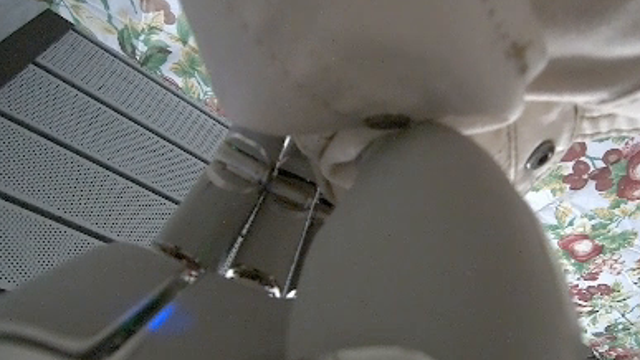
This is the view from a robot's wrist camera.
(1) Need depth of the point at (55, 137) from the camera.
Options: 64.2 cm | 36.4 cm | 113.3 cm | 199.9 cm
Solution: 113.3 cm
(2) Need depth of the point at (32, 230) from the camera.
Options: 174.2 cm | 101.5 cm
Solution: 101.5 cm
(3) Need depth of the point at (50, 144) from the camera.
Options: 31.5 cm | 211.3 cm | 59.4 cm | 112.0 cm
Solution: 112.0 cm
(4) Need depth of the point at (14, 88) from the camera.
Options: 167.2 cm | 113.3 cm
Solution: 113.3 cm
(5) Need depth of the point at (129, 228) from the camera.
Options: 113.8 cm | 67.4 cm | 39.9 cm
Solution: 113.8 cm
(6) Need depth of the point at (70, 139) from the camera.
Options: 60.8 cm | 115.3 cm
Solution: 115.3 cm
